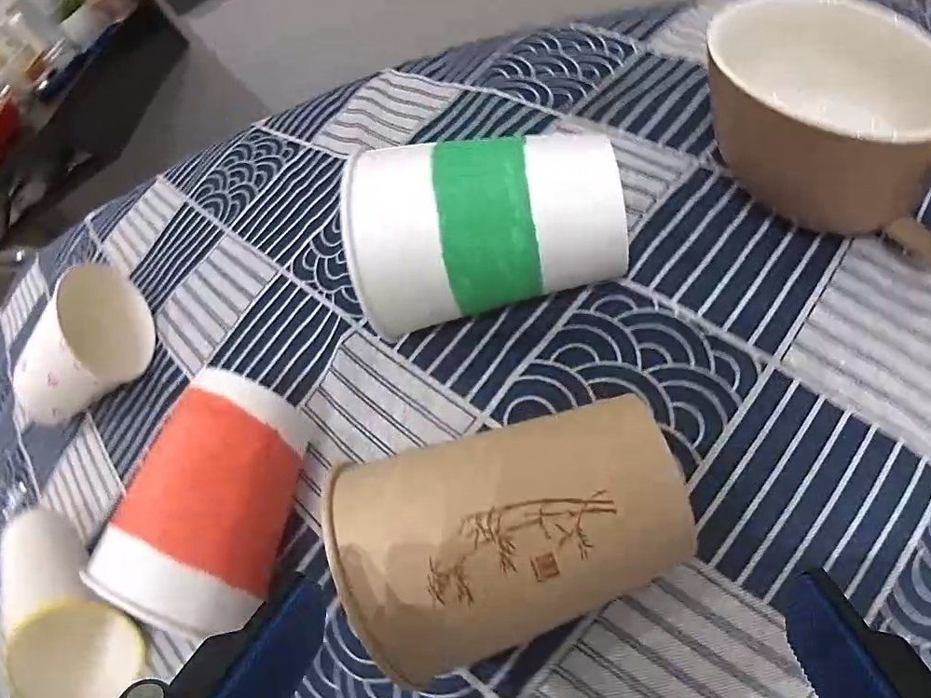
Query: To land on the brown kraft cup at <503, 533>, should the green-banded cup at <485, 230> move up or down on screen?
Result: down
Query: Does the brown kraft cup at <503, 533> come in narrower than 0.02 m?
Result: no
